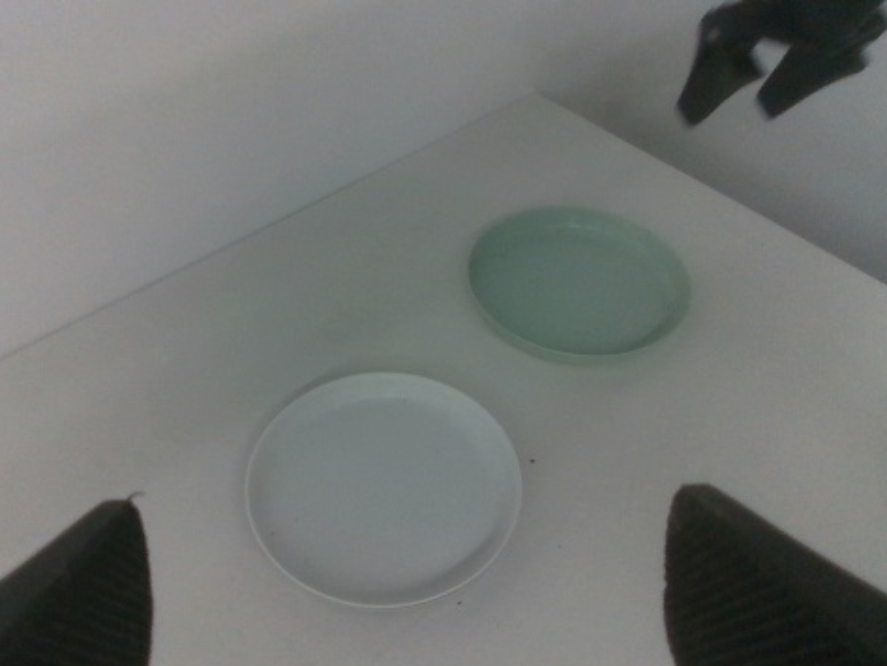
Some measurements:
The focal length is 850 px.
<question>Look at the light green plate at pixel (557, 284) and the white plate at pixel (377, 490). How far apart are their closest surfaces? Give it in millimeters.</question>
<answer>70 mm</answer>
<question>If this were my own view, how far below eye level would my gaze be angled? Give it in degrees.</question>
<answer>46 deg</answer>
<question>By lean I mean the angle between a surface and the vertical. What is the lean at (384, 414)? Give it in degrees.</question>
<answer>88 deg</answer>
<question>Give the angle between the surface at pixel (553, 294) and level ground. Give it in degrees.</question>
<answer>2 deg</answer>
